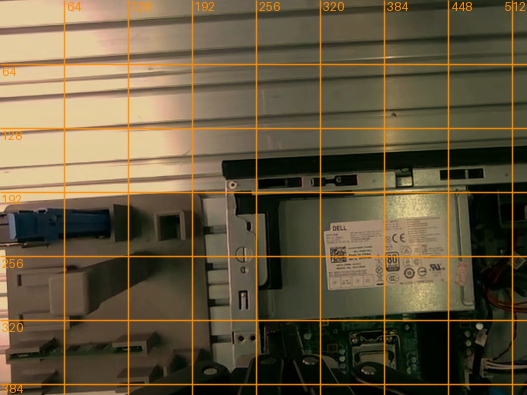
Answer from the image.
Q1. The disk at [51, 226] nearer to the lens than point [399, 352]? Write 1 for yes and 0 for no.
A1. 1

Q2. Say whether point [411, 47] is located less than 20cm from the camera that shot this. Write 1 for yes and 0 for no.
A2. 0

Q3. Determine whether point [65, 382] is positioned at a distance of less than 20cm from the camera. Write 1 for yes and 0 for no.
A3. 0

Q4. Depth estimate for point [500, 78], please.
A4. about 38.2cm

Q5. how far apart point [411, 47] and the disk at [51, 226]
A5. about 39.9cm

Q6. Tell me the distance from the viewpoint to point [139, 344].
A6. about 34.0cm

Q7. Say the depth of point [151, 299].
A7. about 36.4cm

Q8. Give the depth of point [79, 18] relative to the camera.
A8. about 38.7cm

